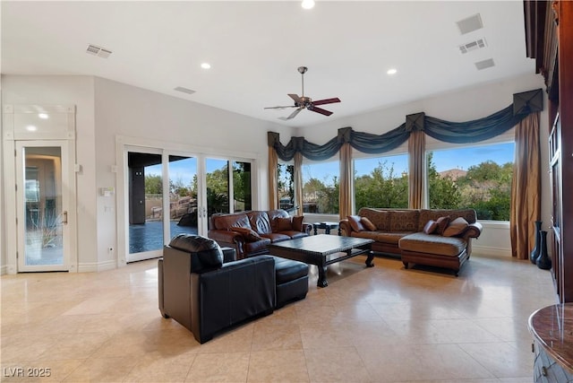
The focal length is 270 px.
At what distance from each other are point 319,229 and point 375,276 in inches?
138

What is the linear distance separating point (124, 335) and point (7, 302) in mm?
2085

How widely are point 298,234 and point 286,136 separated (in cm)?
364

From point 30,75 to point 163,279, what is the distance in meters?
4.50

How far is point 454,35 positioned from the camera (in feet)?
11.6

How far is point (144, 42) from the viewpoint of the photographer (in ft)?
11.9

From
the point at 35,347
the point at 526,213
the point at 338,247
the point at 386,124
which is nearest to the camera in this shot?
the point at 35,347

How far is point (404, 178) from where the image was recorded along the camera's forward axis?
6516mm

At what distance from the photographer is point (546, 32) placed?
7.84 feet

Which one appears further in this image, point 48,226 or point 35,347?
point 48,226

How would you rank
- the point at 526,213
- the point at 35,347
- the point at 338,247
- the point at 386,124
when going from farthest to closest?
the point at 386,124 > the point at 526,213 > the point at 338,247 > the point at 35,347

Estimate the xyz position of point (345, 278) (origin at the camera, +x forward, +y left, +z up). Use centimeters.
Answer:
(409, -88, -130)

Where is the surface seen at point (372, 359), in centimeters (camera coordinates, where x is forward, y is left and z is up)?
(212, -66, -130)

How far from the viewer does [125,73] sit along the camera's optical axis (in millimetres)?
4586

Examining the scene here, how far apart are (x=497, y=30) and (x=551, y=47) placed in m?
1.56

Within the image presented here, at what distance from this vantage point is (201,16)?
3.10 meters

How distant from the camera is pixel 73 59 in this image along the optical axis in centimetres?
405

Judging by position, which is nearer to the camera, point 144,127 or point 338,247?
point 338,247

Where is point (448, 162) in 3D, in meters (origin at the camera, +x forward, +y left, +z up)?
(5.93, -3.50, 0.62)

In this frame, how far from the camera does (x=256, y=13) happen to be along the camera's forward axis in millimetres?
3057

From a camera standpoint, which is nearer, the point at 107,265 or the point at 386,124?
the point at 107,265

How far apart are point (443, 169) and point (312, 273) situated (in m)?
3.84

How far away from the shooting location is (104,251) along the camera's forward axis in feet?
15.7
